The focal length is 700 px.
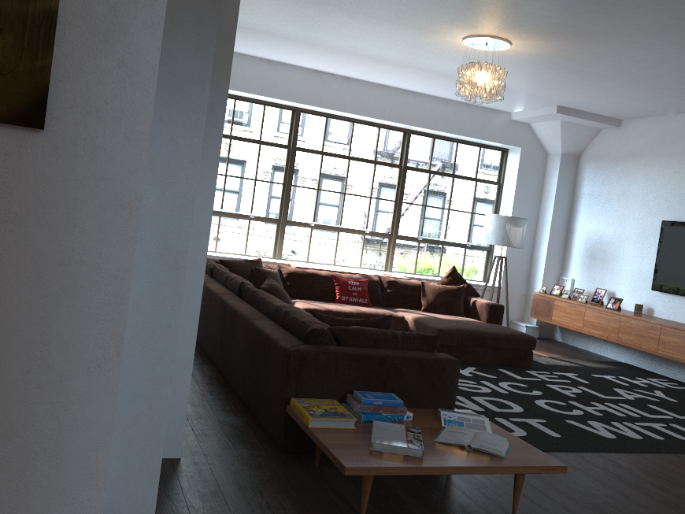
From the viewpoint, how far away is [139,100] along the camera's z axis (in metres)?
1.33

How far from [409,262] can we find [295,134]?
2.35 meters

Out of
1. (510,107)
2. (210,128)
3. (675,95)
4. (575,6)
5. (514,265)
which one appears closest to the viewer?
(210,128)

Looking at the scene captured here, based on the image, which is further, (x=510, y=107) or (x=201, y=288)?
(x=510, y=107)

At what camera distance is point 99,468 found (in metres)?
1.38

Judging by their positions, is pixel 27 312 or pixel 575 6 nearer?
pixel 27 312

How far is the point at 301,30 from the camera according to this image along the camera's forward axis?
668cm

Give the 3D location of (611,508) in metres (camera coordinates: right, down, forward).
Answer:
(1.34, 1.26, 3.49)

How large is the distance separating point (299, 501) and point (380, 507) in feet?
1.20

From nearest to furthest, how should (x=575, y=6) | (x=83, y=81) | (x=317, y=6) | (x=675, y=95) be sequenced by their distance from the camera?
(x=83, y=81)
(x=575, y=6)
(x=317, y=6)
(x=675, y=95)

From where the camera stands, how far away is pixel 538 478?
379 centimetres

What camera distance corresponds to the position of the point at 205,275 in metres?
6.51

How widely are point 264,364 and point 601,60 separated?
4.34m

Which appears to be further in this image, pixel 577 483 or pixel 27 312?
pixel 577 483

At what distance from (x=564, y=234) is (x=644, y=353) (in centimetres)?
211

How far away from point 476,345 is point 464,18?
10.1 ft

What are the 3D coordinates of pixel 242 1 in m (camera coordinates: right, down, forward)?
(-0.86, -2.21, 6.02)

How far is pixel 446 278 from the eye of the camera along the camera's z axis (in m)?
8.17

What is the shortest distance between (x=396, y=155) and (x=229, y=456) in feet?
21.0

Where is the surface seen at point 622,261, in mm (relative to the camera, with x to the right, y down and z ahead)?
(3464, 58, 8594)

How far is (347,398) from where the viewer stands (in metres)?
3.66

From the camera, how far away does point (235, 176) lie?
28.1 ft

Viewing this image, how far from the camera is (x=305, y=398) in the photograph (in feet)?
11.7
